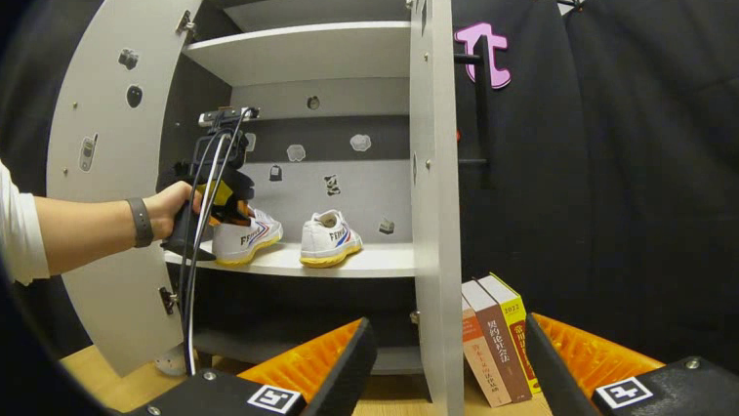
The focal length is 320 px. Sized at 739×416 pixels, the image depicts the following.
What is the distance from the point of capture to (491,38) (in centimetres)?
80.2

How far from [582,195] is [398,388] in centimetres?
80.6

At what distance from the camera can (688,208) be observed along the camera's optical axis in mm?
467

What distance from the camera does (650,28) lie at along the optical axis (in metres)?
0.466

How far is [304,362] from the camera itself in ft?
0.380

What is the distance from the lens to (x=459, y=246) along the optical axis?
197 mm

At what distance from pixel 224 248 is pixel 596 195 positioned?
1.005m

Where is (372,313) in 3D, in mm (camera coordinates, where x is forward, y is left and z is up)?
(709, 4, -286)

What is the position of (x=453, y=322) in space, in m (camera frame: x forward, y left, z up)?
(0.204, -0.055, -0.095)

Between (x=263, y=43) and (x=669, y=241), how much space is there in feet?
3.579

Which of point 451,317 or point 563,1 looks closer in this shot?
point 451,317

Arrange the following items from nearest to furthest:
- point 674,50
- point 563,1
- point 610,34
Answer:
point 674,50, point 610,34, point 563,1

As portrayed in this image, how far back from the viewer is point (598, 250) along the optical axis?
30.95 inches

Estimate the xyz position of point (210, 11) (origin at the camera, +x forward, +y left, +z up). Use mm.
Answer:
(498, 397, 460)

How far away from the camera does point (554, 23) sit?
785 mm

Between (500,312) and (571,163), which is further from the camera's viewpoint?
(571,163)

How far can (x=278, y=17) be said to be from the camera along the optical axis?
60.8 centimetres

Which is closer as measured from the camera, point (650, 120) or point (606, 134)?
point (650, 120)

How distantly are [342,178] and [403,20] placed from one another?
48.0 centimetres

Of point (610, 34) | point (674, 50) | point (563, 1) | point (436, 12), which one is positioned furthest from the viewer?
point (563, 1)

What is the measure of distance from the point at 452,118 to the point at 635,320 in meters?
0.947

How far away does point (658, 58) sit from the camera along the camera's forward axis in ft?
1.560

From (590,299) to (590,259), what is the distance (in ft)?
0.540
